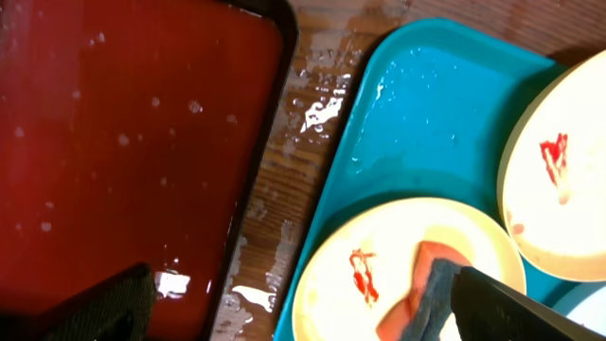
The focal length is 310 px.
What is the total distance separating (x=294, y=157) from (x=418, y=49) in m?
0.12

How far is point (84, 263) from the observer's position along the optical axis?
225 millimetres

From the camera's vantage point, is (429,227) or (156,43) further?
(429,227)

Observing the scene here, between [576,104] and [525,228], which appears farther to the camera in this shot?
[525,228]

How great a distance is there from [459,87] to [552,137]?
0.264 feet

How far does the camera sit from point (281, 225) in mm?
237

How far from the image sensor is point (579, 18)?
0.745 feet

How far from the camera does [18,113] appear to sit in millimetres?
200

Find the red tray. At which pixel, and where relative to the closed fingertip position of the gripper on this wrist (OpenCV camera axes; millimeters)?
(113, 123), offset (-130, -66, 113)

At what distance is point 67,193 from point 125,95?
0.08 metres

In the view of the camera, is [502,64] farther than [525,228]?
No

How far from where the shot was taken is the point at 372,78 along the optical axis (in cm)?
21.2

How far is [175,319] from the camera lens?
0.793 feet

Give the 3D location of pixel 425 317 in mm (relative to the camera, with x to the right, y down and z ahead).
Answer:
(92, 111, 231)

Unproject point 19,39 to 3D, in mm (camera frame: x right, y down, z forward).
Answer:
(-179, -83, 192)

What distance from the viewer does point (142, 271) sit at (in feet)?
0.29

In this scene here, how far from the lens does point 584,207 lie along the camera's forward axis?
9.94 inches

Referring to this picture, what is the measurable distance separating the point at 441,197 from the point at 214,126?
7.12 inches
